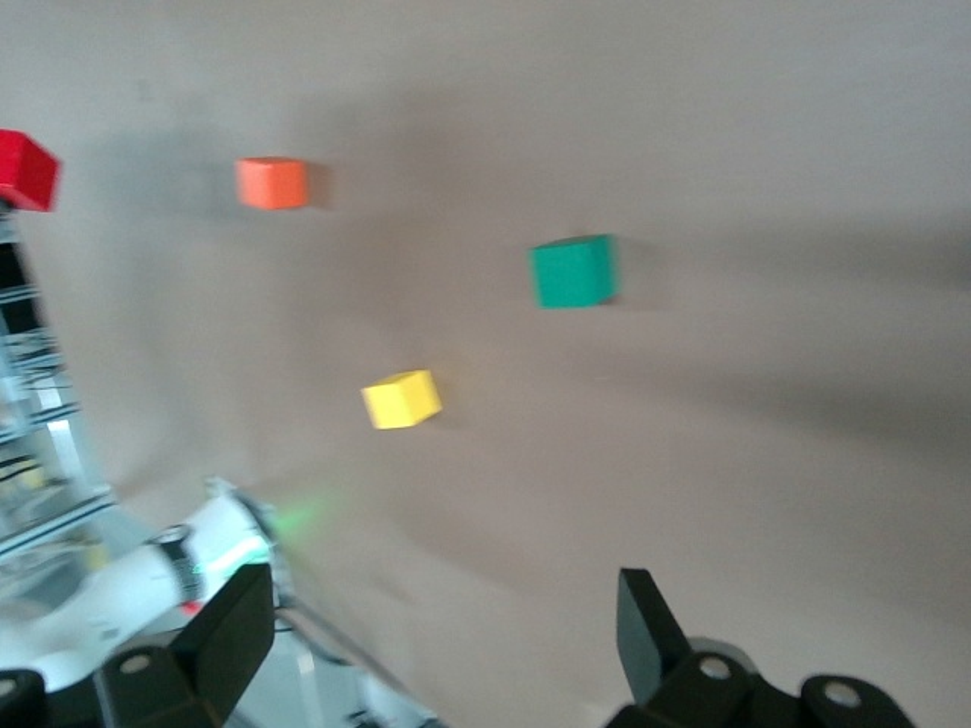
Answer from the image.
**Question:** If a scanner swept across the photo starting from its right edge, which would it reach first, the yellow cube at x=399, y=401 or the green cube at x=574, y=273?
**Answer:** the green cube

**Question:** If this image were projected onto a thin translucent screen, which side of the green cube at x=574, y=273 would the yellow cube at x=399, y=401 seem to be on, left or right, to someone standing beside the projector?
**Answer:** left

